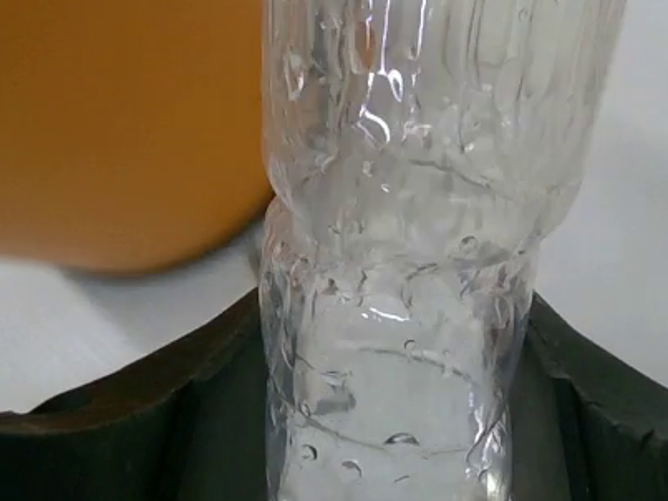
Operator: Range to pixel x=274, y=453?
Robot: 12.1cm
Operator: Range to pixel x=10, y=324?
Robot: 40.5cm
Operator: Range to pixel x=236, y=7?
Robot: 25.0cm
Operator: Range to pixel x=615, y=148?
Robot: 32.5cm
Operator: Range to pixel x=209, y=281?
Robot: 37.5cm
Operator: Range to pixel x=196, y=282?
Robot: 37.7cm
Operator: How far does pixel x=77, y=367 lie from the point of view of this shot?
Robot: 39.0cm
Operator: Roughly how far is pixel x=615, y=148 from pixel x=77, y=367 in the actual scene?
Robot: 32.0cm
